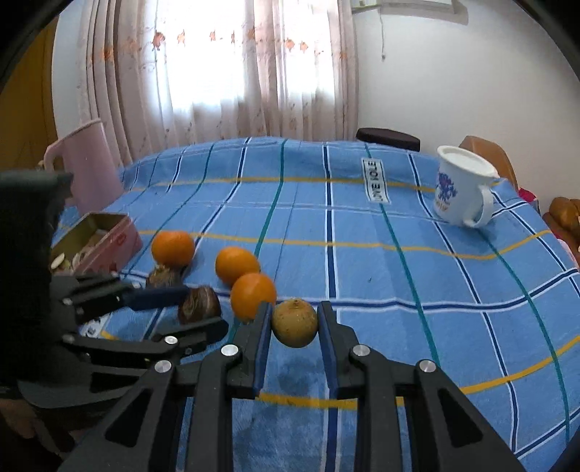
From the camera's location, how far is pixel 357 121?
2079 mm

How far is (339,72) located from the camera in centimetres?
156.5

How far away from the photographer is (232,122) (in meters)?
1.170

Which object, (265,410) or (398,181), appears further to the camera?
(398,181)

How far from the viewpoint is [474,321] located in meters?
0.140

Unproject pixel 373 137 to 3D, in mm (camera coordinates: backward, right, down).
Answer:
(-1654, 698, -970)

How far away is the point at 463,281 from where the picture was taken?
0.583ft

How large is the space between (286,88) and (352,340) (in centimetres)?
172.2

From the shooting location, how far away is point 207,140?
112.5cm

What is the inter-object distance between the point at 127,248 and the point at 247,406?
0.756 ft

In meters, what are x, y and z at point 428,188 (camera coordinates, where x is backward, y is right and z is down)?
(-0.314, 0.228, -0.104)

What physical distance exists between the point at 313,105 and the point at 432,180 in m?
1.711

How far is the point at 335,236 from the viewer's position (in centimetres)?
24.2

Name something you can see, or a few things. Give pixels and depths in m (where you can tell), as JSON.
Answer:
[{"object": "small round tan fruit", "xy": [294, 325], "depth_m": 0.103}, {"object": "pink jug", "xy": [91, 163]}]

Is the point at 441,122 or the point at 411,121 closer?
the point at 441,122

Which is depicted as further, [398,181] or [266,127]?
[266,127]

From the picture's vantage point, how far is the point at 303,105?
1523 millimetres

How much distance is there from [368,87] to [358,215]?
238.4 centimetres
